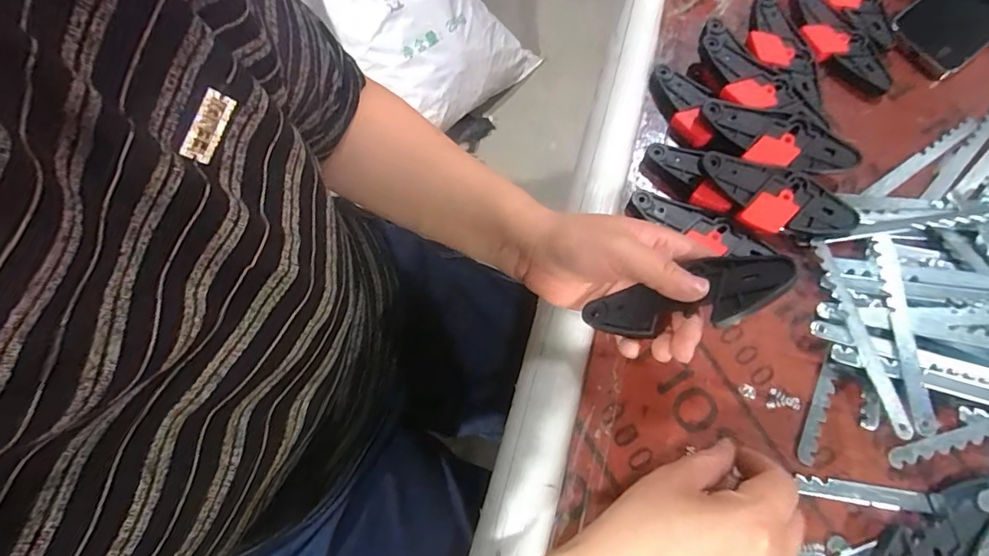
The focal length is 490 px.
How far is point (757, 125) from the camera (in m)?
0.374
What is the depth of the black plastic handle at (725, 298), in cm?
29.6
